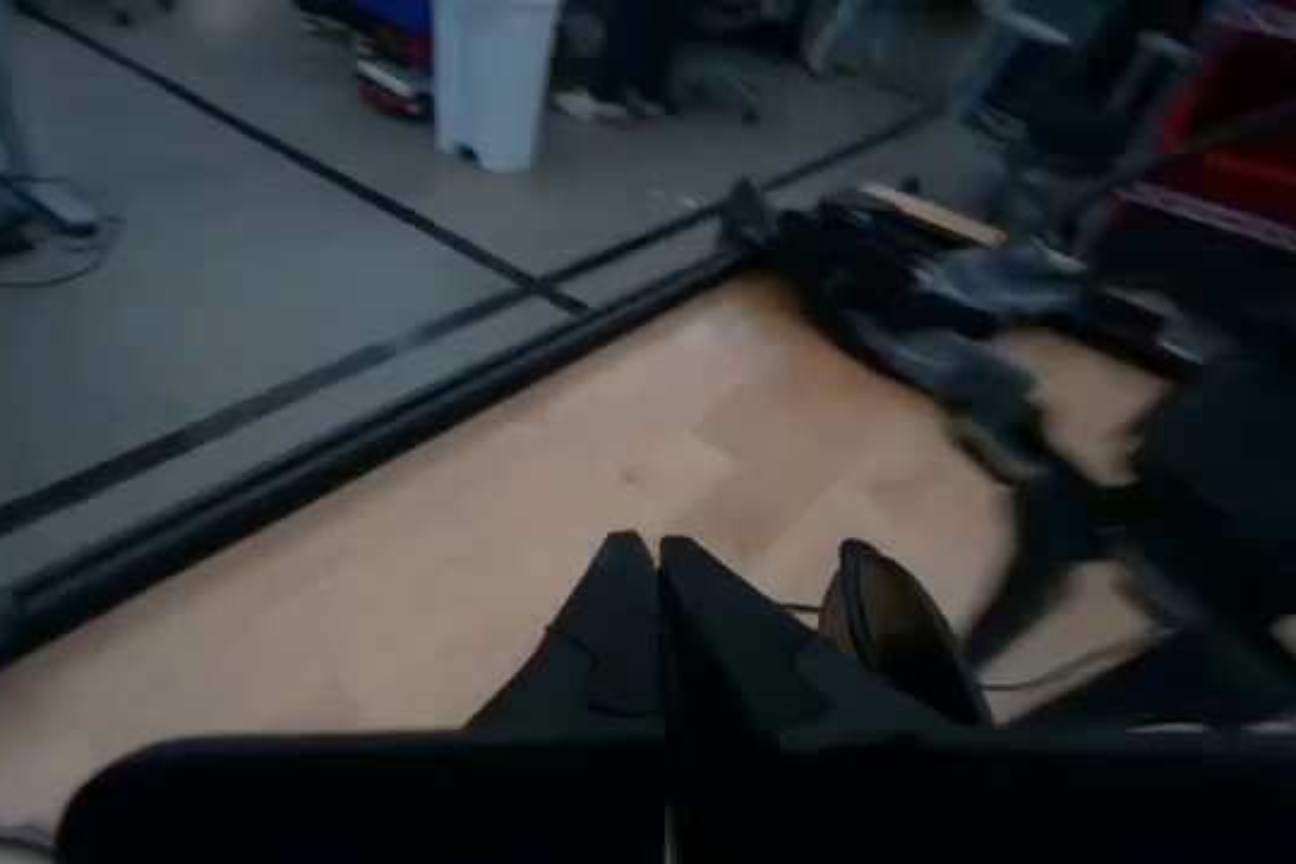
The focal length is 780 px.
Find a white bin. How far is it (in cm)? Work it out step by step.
Position in the image: (493, 78)
Endpoints: (433, 86), (548, 86)
Size in pixels = 548 - 433 = 115 px
Physical size: about 40.6 cm
Depth = focal length * physical size / size in pixels = 780 * 40.6 / 115 = 275.4 cm
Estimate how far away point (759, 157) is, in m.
3.254
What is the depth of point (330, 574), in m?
0.336
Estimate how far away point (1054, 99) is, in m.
2.680
